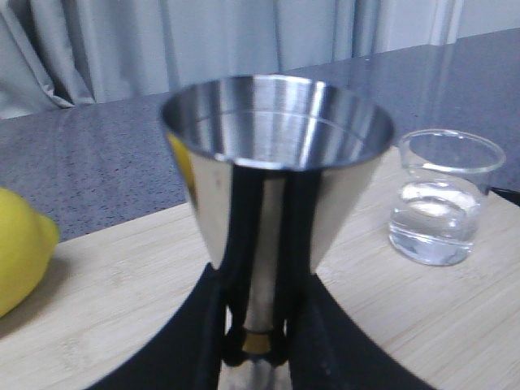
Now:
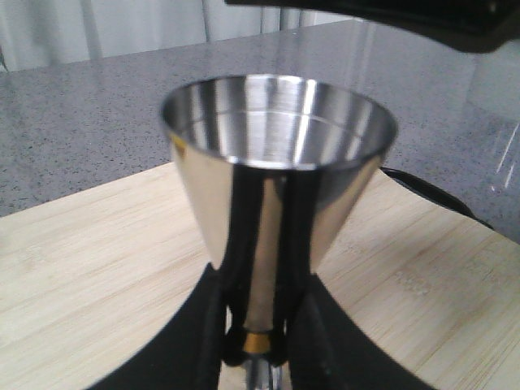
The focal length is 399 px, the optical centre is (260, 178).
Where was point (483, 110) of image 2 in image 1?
out of view
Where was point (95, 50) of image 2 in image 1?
[174, 83]
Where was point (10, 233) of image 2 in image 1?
[99, 248]
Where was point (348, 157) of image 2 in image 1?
moved
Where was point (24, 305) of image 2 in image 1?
[113, 321]
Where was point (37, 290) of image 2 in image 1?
[125, 306]
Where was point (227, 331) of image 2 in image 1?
on the gripper
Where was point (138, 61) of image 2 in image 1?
hidden
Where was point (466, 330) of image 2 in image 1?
out of view
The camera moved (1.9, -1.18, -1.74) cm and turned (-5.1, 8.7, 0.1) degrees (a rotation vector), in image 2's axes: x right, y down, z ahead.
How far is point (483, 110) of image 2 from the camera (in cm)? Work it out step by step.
Same point in image 1: out of view, so can't triangulate
Depth by eye ≈ 48.0 cm
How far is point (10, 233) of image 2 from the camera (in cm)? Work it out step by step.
Same point in image 1: (99, 248)
Lens distortion: small
Without the rotation = (99, 248) rotated by (5.1, -8.7, -0.1) degrees = (26, 216)
Shift in y = 216 - 233 = -17 px
Pixels from centre = 216 - 178 = 38 px
Depth = (focal length × move down - pixels from centre × move ahead) / shift = (399 × (-1.18) - 38 × (-1.74)) / (-17) = (-470.82 - (-66.12)) / (-17) = -404.7 / (-17) = 23.8 cm
